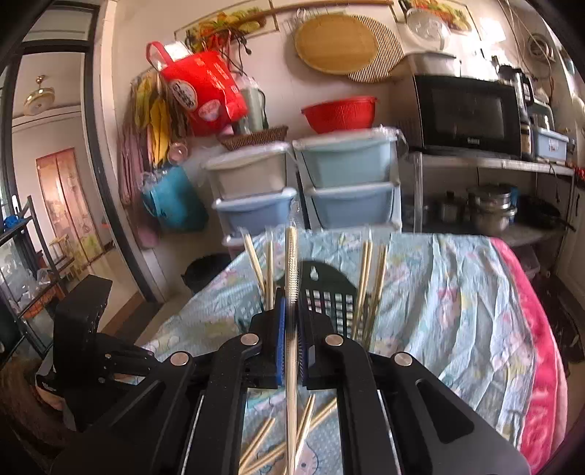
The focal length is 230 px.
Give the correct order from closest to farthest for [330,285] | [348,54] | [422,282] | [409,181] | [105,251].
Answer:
[330,285]
[422,282]
[348,54]
[409,181]
[105,251]

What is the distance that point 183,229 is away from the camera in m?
1.13

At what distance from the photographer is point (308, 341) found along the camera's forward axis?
0.08 meters

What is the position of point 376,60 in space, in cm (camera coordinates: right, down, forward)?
(39.2, -81.6, 71.6)

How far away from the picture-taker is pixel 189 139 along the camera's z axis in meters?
1.01

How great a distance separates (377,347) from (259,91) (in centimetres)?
108.4

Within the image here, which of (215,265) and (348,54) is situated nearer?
(348,54)

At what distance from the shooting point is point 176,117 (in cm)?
96.8

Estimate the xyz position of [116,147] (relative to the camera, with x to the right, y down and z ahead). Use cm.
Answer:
(-114.7, -61.2, 105.0)

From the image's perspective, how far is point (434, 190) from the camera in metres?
0.97

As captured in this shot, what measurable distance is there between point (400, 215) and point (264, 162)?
1.744ft

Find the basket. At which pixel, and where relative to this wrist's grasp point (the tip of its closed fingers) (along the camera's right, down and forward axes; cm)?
[329, 292], offset (4.9, 3.1, 15.3)

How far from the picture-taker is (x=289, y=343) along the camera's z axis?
0.11 meters

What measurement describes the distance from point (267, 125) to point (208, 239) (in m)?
0.73

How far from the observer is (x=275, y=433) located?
20.8 cm

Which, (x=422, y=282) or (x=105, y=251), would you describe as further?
(x=105, y=251)

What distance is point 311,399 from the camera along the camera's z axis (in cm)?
24.4

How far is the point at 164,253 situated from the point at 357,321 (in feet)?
4.83
